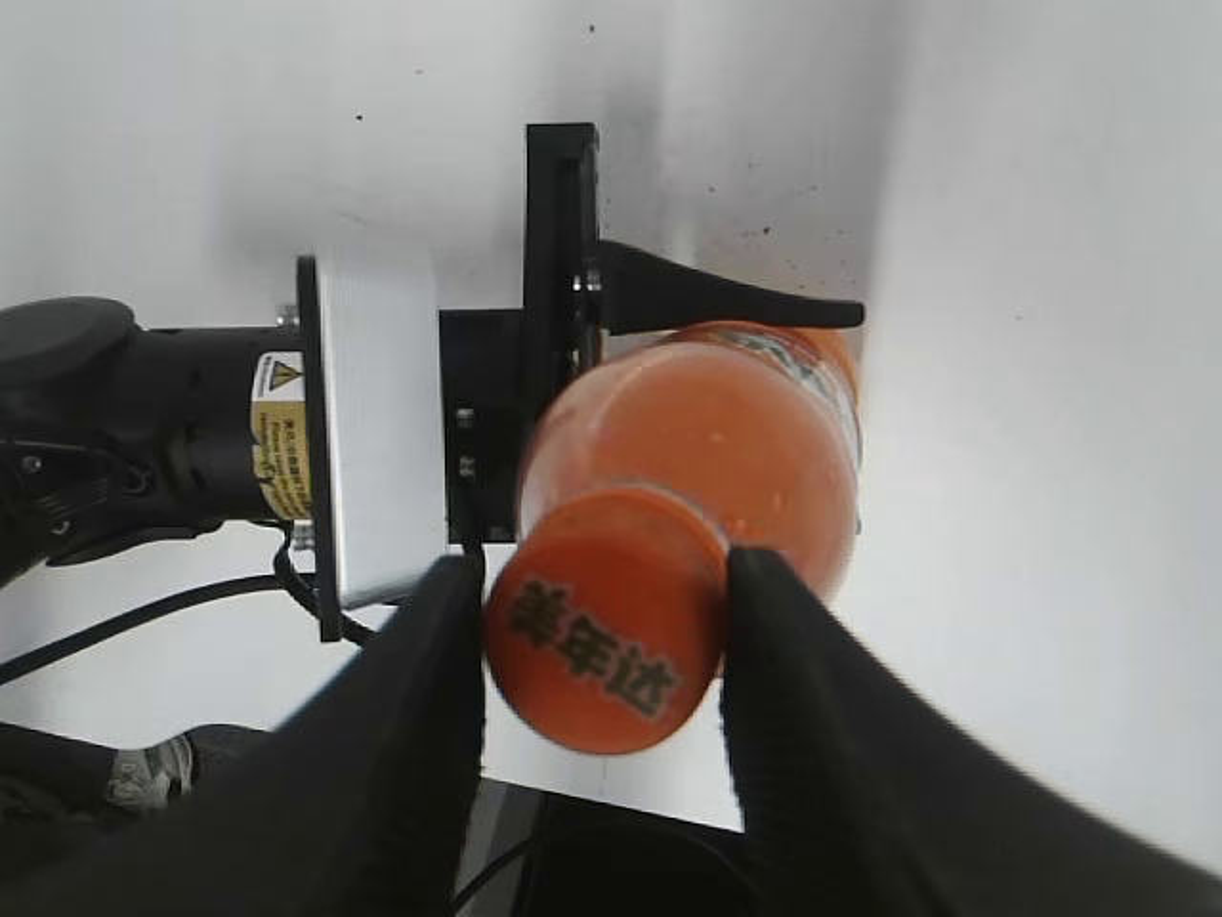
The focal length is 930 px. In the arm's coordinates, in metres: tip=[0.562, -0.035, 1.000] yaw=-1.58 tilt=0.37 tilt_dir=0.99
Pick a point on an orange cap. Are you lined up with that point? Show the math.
Orange cap: at (604, 619)
Spot straight below the gripper: (606, 619)
Offset right in the image ≈ 0.004 m
Offset up in the image ≈ 0.006 m
Image right, in the arm's axes = (cos(yaw), sin(yaw)) = (cos(-1.58), sin(-1.58)) = (-0.009, -1.000)
Image up, in the arm's axes = (-sin(yaw), cos(yaw)) = (1.000, -0.009)
Move = offset right × image right + offset up × image up = 0.004 × (-0.009, -1.000) + 0.006 × (1.000, -0.009) = (0.006, -0.004) m
Target = tip + move = (0.562, -0.035) + (0.006, -0.004) = (0.568, -0.039) m
Distance to move = √(0.006² + (-0.004)²) = 0.007 m
Lined up (within 0.02 m)? 0.007 < 0.02, so yes
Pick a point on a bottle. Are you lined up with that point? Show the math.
Bottle: at (711, 440)
Spot straight below the gripper: (606, 619)
Offset right in the image ≈ 0.009 m
Offset up in the image ≈ 0.019 m
Image right, in the arm's axes = (cos(yaw), sin(yaw)) = (cos(-1.58), sin(-1.58)) = (-0.009, -1.000)
Image up, in the arm's axes = (-sin(yaw), cos(yaw)) = (1.000, -0.009)
Move = offset right × image right + offset up × image up = 0.009 × (-0.009, -1.000) + 0.019 × (1.000, -0.009) = (0.019, -0.009) m
Target = tip + move = (0.562, -0.035) + (0.019, -0.009) = (0.581, -0.044) m
Distance to move = √(0.019² + (-0.009)²) = 0.021 m
Lined up (within 0.02 m)? 0.021 ≥ 0.02, so no
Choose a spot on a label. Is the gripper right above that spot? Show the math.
Label: at (277, 392)
Spot straight below the gripper: (606, 619)
Offset right in the image ≈ -0.109 m
Offset up in the image ≈ 0.006 m
Image right, in the arm's axes = (cos(yaw), sin(yaw)) = (cos(-1.58), sin(-1.58)) = (-0.009, -1.000)
Image up, in the arm's axes = (-sin(yaw), cos(yaw)) = (1.000, -0.009)
Move = offset right × image right + offset up × image up = -0.109 × (-0.009, -1.000) + 0.006 × (1.000, -0.009) = (0.007, 0.109) m
Target = tip + move = (0.562, -0.035) + (0.007, 0.109) = (0.569, 0.074) m
Distance to move = √(0.007² + 0.109²) = 0.109 m
Lined up (within 0.02 m)? 0.109 ≥ 0.02, so no
